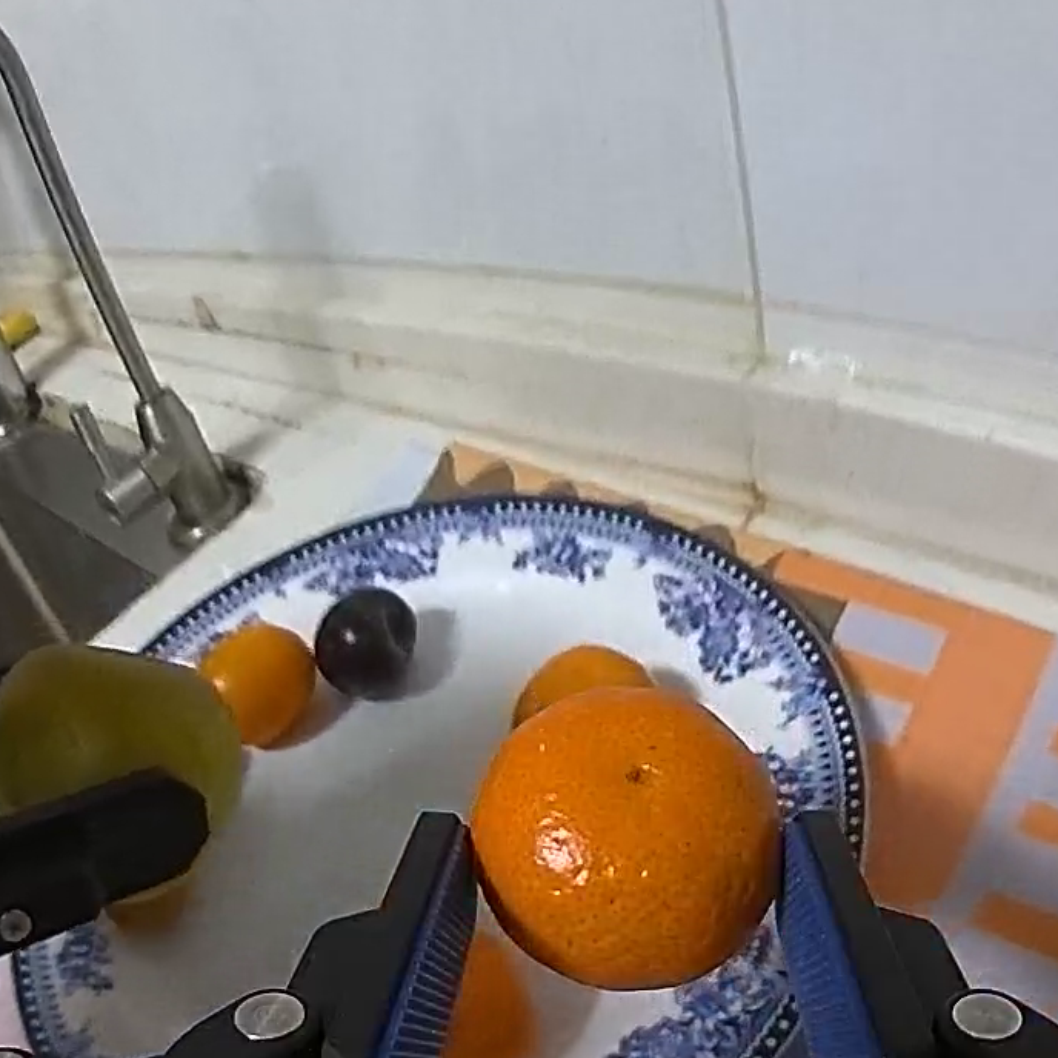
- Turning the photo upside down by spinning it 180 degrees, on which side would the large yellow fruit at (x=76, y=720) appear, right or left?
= right
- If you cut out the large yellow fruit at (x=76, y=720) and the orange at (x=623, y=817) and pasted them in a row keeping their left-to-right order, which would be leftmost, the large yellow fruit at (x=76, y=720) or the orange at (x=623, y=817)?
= the large yellow fruit
